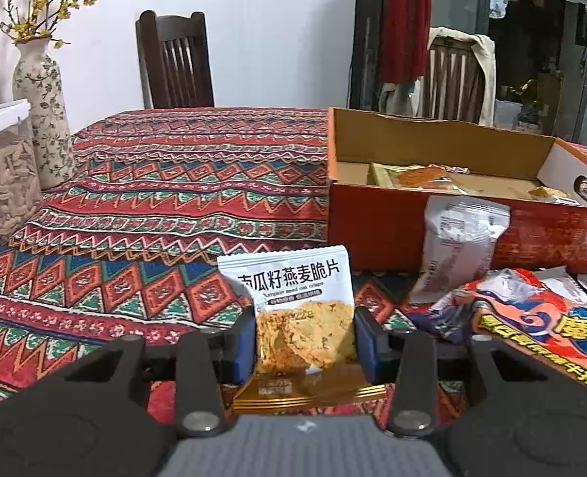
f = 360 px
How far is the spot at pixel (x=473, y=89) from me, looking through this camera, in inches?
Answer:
57 in
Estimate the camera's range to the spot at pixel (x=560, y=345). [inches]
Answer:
5 in
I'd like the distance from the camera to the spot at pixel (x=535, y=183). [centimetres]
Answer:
42 cm
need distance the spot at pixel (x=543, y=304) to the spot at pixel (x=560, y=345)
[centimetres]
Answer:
4 cm
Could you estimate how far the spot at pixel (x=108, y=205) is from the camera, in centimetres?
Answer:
35 cm
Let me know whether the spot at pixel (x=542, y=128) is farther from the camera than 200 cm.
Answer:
yes
